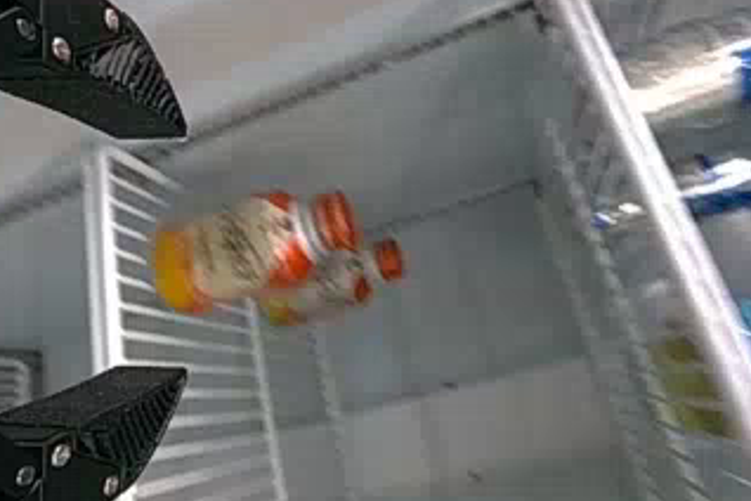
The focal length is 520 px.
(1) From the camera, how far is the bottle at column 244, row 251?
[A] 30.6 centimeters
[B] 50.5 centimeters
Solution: A
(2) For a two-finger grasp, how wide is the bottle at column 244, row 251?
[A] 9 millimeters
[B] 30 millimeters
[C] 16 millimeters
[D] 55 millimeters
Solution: D
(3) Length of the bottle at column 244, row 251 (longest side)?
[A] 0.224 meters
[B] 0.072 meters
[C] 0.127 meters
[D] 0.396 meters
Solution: C
